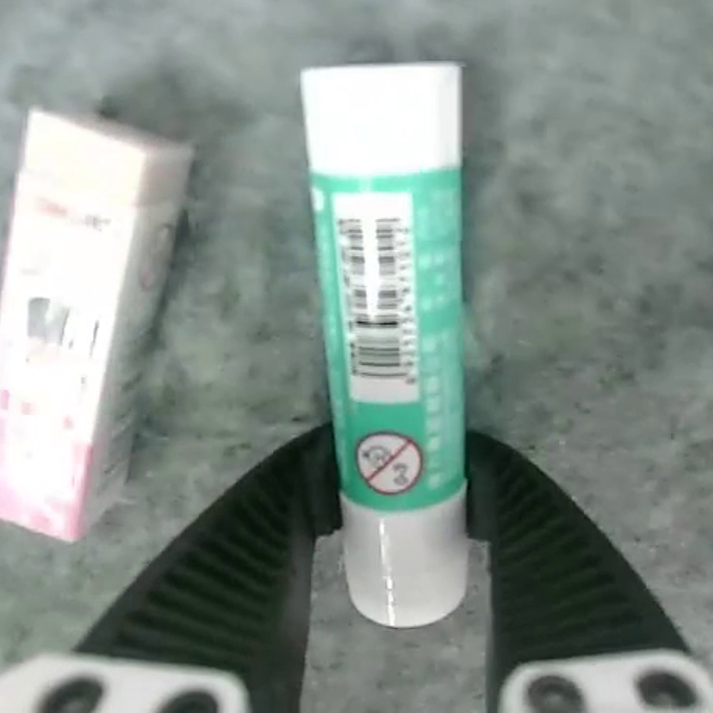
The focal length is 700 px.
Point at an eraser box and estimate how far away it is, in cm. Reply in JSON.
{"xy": [75, 317], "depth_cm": 9.4}
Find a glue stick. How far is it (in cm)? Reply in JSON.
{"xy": [386, 278], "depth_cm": 9.1}
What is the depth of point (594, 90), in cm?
10.1
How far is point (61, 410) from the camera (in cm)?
9.8
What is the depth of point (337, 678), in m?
0.14
